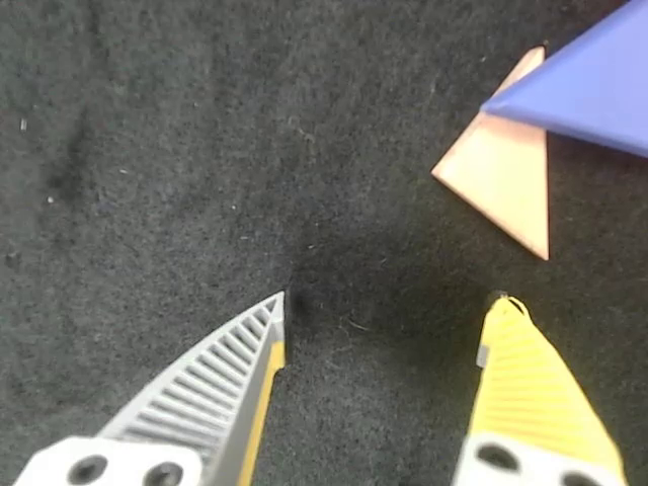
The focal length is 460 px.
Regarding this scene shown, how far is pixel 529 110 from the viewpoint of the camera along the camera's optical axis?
0.337ft

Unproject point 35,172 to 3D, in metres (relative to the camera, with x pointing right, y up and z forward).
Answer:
(-0.075, 0.019, 0.120)

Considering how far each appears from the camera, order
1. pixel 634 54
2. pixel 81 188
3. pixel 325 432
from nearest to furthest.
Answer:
1. pixel 634 54
2. pixel 81 188
3. pixel 325 432

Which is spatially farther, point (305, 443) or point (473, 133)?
point (305, 443)

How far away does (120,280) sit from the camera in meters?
0.129

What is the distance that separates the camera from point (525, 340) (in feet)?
0.350

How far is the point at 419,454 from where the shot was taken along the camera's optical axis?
14.3 centimetres

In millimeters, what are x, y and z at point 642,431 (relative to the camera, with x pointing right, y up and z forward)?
(97, -57, 139)

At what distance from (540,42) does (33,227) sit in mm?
138

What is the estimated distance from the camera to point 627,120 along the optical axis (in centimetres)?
10.3

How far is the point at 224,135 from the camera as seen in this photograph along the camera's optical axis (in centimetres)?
11.6

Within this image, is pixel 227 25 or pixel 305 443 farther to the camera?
pixel 305 443

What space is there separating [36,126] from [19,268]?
41 mm

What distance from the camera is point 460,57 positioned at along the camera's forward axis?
0.109m

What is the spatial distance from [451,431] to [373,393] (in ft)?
0.090

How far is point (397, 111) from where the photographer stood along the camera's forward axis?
0.113 metres

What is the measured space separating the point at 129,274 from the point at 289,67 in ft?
0.234
